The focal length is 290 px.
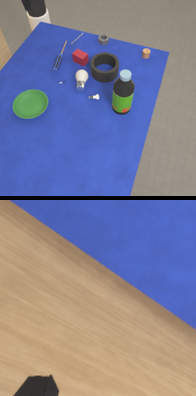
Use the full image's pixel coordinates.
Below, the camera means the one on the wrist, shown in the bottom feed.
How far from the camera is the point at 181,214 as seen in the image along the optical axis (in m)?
0.326

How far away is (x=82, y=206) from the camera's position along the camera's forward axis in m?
0.345

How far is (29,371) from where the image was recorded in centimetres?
54.5

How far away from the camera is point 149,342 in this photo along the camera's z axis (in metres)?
0.781

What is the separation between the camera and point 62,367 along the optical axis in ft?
1.921

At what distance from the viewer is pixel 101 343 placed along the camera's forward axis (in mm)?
679

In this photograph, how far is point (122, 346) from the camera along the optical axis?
714 mm
